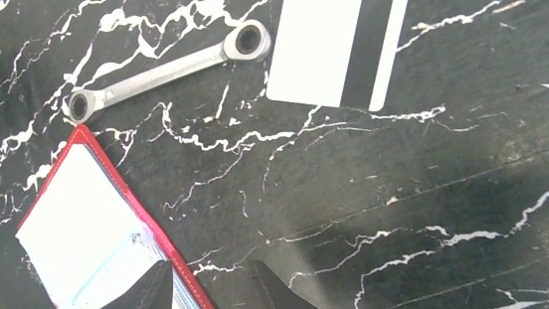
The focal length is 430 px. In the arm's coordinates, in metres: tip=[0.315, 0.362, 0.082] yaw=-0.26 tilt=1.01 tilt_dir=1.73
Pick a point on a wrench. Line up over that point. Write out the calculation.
Wrench: at (246, 45)
Going straight down, the gripper lands at: (280, 254)
Error right in the picture ≈ -0.014 m
Error up in the picture ≈ 0.100 m
Picture right, in the arm's axes = (cos(yaw), sin(yaw)) = (cos(-0.26), sin(-0.26)) = (0.966, -0.257)
Picture up, in the arm's axes = (-sin(yaw), cos(yaw)) = (0.257, 0.966)
Move = error right × picture right + error up × picture up = -0.014 × (0.966, -0.257) + 0.100 × (0.257, 0.966) = (0.012, 0.100) m
Goal = tip + move = (0.315, 0.362) + (0.012, 0.100) = (0.327, 0.462) m
Distance to move = √(0.012² + 0.100²) = 0.101 m
Lined up already (within 0.02 m)? 0.101 ≥ 0.02, so no
